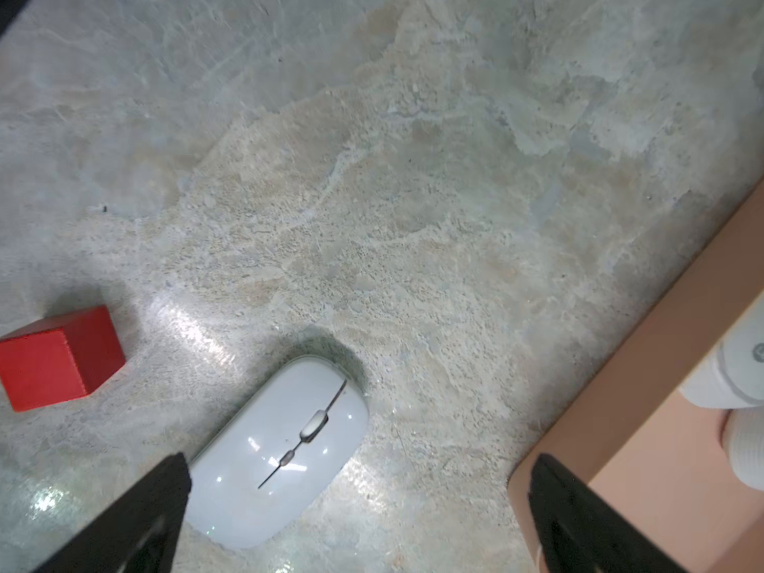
how much further does the gripper need to advance to be level with the small red block at (57, 358)
[1] 14 cm
[2] 5 cm
[3] 8 cm
[4] 3 cm
2
How much more must the gripper move forward for its fingers to be level with the white mouse at (283, 448)?
[1] 5 cm
[2] 2 cm
[3] 8 cm
[4] 3 cm
1
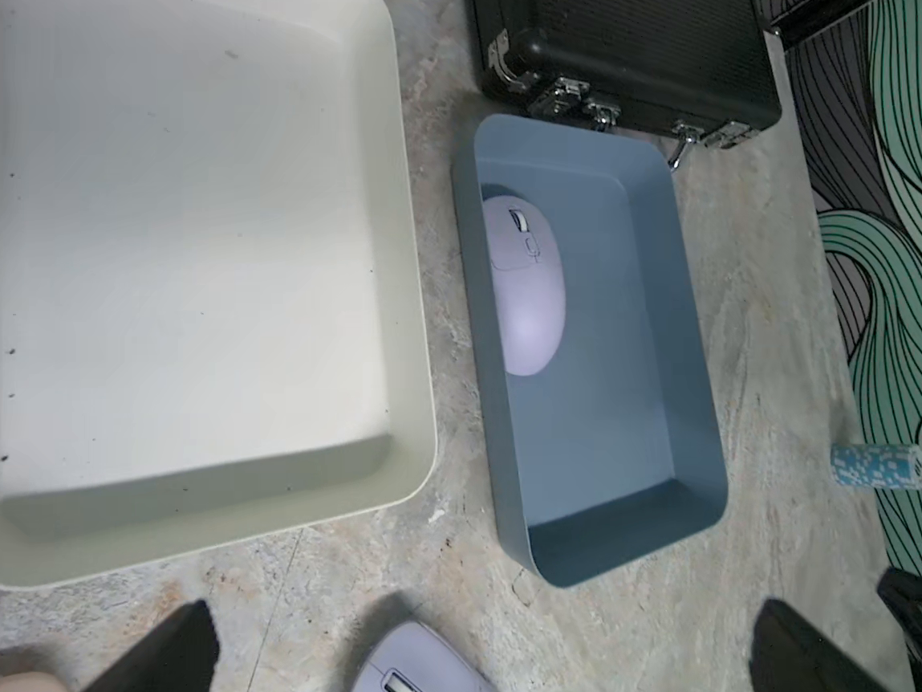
how much further does the gripper need to advance to be level with the bluish-white mouse at (525, 255)
[1] 104 cm
[2] 12 cm
[3] 51 cm
[4] 25 cm
4
